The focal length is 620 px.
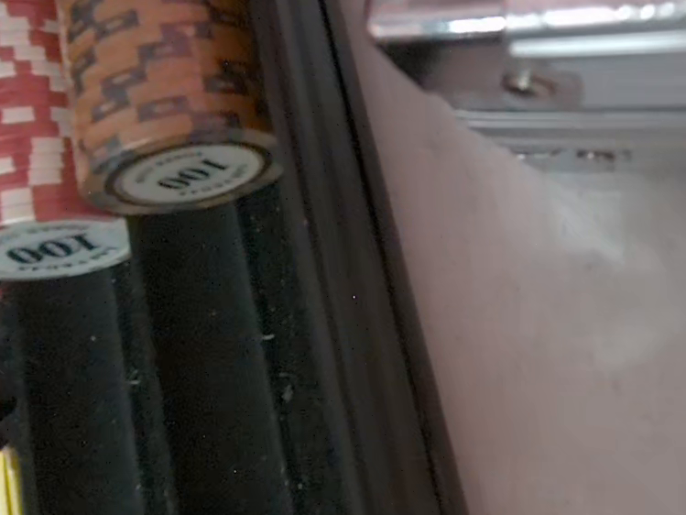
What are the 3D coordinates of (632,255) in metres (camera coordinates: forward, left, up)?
(0.109, -0.054, 0.001)

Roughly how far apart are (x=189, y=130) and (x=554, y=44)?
0.070m

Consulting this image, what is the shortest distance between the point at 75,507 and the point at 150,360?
0.128 feet

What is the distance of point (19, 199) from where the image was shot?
13.5 centimetres

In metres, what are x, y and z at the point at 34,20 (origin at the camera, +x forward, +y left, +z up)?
(0.141, 0.066, 0.048)

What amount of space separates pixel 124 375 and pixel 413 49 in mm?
125

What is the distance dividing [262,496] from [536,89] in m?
0.100

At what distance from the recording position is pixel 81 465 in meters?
0.155

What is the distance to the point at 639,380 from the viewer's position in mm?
106

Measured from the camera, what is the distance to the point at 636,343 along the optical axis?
4.22 inches

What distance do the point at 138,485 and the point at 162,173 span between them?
0.255 ft

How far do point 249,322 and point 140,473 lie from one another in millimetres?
48

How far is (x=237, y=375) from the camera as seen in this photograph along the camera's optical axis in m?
0.141

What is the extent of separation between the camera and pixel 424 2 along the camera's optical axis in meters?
0.064

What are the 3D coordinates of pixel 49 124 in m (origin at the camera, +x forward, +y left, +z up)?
(0.137, 0.060, 0.026)

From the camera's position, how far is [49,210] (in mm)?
135

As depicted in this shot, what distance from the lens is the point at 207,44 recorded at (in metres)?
0.115

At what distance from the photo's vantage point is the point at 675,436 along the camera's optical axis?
102mm
